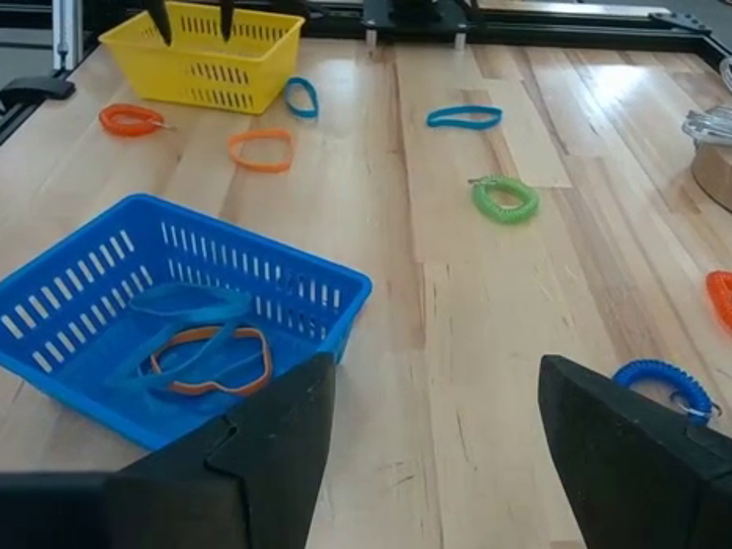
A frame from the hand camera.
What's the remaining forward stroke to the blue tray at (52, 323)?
134 mm
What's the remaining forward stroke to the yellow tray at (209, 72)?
385 mm
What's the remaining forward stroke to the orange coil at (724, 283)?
217 mm
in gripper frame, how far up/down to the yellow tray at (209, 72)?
74 mm up
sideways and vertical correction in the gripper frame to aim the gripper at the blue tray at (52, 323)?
185 mm to the left, then 52 mm down
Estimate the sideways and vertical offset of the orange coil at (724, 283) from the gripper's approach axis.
205 mm to the right, then 60 mm down
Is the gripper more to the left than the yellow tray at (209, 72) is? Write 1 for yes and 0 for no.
0
